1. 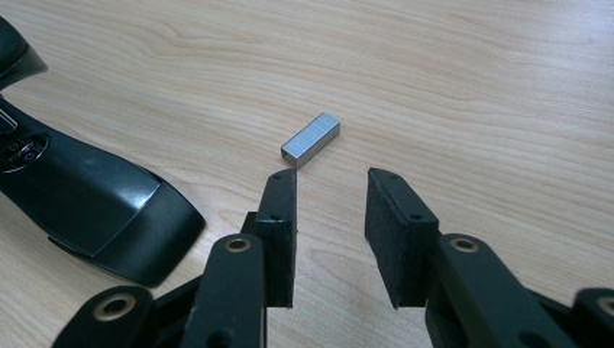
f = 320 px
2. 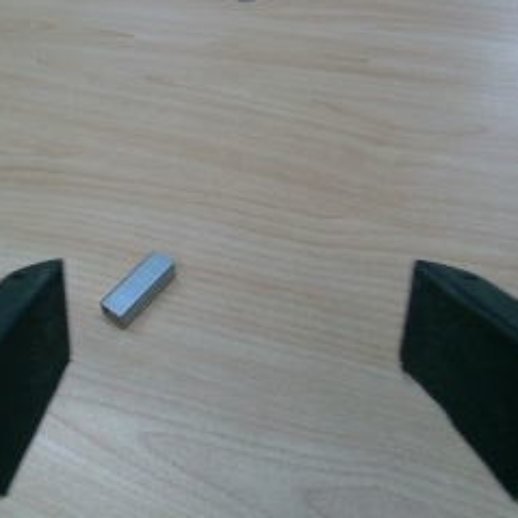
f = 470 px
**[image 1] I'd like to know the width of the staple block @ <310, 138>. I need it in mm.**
Around 15 mm, I'd say.

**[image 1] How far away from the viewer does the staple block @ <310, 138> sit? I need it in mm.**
Around 169 mm.

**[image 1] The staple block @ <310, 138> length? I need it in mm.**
My estimate is 36 mm.

